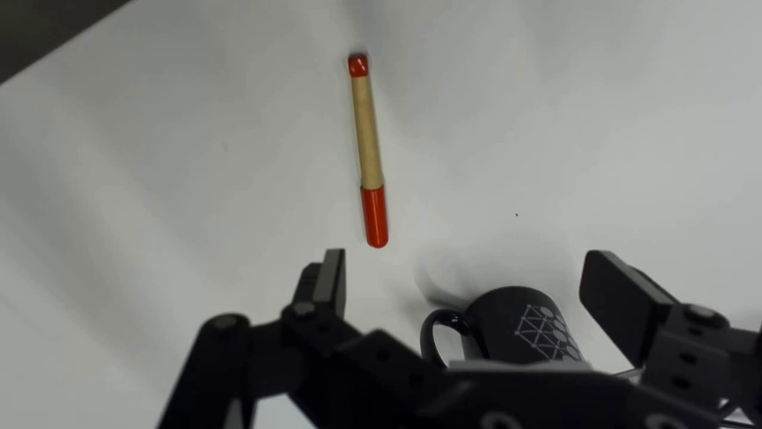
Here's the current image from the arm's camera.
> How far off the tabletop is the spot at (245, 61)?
0.0 cm
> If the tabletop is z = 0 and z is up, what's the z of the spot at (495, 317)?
3.2 cm
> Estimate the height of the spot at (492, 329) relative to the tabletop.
4.1 cm
